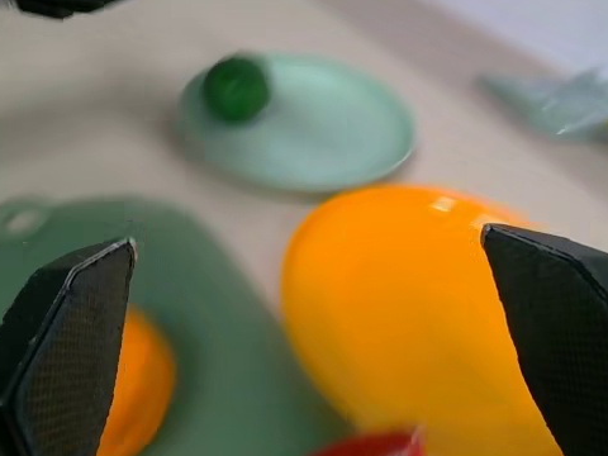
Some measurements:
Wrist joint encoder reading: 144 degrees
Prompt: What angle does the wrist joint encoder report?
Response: 144 degrees

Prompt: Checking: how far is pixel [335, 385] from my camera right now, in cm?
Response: 25.4

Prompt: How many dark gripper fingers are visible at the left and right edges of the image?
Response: Two gripper fingers

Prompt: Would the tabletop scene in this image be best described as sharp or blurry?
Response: Blurry

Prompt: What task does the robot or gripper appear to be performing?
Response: It appears to be moving or sorting colourful items among the surfaces on the table.

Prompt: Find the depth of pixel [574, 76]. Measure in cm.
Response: 56.4

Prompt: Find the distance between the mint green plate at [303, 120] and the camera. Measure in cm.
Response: 43.7

